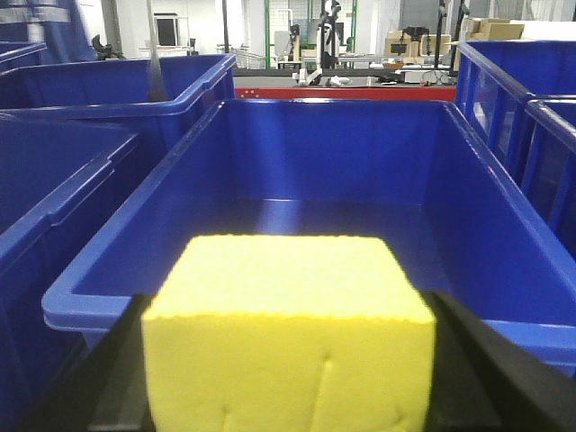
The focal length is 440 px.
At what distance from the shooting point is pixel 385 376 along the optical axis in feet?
0.246

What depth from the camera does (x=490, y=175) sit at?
44.4 cm

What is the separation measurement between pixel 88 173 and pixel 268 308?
45.7 centimetres

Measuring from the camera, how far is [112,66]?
0.899 meters

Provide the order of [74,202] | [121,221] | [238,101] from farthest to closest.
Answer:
1. [238,101]
2. [74,202]
3. [121,221]

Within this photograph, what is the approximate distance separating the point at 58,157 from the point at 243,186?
0.276 m

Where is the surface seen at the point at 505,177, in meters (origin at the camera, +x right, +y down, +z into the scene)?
(0.209, -0.023, 0.431)

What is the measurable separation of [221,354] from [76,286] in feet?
0.906

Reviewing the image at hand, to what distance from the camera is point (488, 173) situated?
17.74 inches

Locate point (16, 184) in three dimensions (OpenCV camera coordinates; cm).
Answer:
(-36.9, -2.4, 61.4)

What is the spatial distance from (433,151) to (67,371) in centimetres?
55.5

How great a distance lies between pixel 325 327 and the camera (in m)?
0.071

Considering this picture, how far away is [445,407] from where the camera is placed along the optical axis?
7.6 centimetres

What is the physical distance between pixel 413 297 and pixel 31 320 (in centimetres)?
40.3

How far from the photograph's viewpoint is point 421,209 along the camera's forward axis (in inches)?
27.85

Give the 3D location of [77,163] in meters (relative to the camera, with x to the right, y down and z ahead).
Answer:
(-0.283, -0.051, 0.606)

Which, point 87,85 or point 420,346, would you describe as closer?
point 420,346

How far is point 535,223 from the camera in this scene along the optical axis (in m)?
0.358

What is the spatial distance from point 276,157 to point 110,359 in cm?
64.5

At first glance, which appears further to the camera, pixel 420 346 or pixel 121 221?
pixel 121 221

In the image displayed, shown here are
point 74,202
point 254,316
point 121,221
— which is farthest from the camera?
point 74,202

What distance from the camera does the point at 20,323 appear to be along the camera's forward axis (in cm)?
37.3

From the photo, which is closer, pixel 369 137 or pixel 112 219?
pixel 112 219
